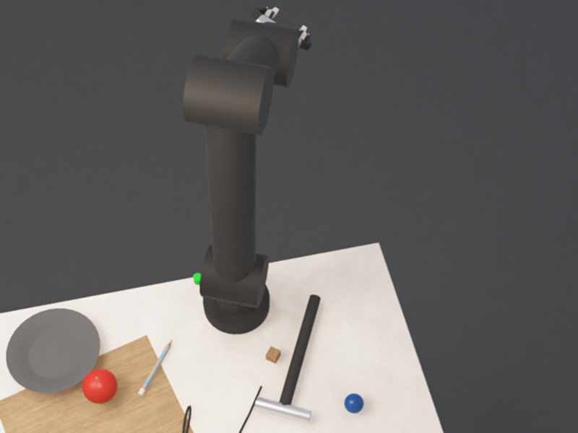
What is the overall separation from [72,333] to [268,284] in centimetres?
42.6

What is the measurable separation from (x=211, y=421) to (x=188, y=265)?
4.210 ft

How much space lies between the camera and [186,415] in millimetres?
1709

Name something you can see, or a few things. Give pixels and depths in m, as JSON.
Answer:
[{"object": "ball", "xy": [353, 403], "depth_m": 1.695}, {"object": "hammer", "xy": [293, 372], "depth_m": 1.743}]

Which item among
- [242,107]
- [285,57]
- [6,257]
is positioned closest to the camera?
[242,107]

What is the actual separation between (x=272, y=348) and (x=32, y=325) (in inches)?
19.79

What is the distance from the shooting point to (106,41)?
354.5cm

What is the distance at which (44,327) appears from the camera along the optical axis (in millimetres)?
1807

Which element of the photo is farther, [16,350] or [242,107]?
[16,350]

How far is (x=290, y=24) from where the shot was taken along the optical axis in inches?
142.60

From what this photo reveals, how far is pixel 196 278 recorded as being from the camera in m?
1.867

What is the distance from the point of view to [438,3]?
3711 mm

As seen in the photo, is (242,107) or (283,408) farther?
(283,408)

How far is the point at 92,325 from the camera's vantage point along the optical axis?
1.796 metres

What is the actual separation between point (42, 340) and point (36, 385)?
10.7 cm

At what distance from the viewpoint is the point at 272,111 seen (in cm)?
335.0

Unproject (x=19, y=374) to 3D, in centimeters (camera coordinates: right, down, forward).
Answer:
(-54.2, 31.9, 173.7)

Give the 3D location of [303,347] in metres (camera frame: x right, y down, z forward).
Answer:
(0.029, 0.270, 1.775)
